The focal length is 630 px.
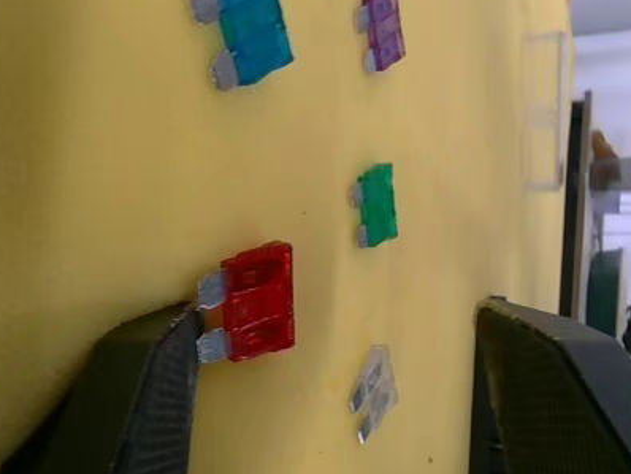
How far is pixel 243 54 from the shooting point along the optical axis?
101mm

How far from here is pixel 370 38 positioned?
15.5cm

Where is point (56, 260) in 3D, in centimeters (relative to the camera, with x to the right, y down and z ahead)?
(-3.1, 0.3, 7.2)

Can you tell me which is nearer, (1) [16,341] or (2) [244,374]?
(1) [16,341]

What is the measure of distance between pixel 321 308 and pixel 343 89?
51 mm

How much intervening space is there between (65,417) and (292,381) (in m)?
0.064

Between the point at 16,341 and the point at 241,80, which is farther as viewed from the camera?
the point at 241,80

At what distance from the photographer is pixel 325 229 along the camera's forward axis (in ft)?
0.445

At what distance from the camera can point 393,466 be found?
16.6 cm

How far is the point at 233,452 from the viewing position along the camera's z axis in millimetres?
101

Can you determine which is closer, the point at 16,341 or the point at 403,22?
the point at 16,341

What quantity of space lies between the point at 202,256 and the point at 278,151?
1.16 inches

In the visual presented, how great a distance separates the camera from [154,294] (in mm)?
88

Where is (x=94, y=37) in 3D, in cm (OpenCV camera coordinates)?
(-2.7, -2.5, 7.7)

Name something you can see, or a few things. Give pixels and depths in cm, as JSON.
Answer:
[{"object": "red fuse", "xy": [254, 301], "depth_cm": 10.2}]

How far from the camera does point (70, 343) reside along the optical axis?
0.240 feet

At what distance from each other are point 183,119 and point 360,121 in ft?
0.226

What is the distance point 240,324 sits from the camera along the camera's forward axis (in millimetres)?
101
